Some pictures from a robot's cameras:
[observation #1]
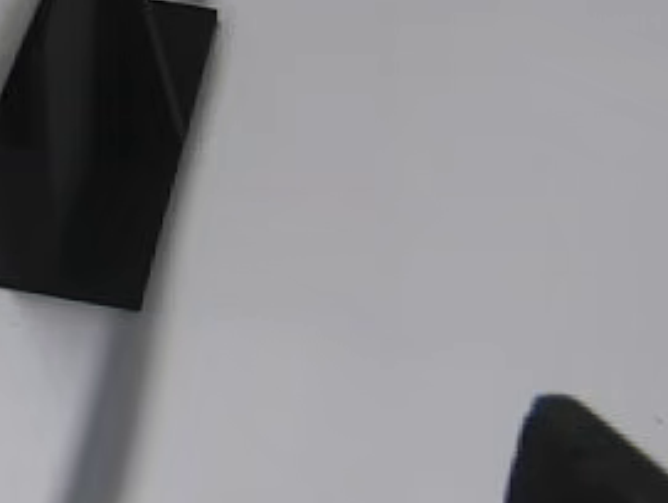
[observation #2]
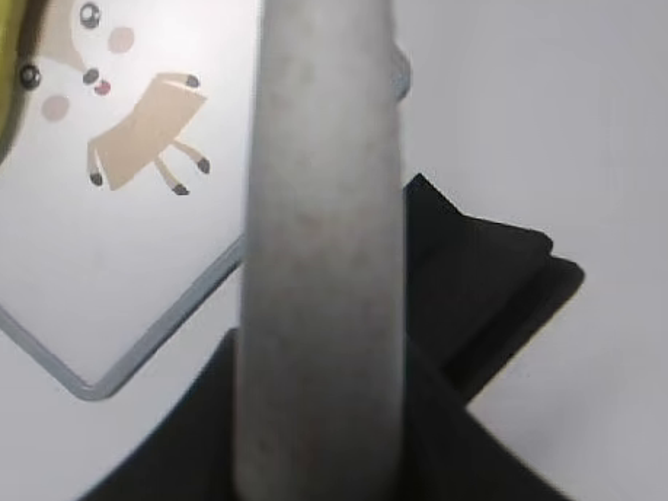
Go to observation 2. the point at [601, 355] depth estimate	36.4 centimetres.
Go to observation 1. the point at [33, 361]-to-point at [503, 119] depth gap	10.2 centimetres.
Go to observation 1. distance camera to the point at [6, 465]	37.7 centimetres.
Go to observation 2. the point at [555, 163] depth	34.9 centimetres.
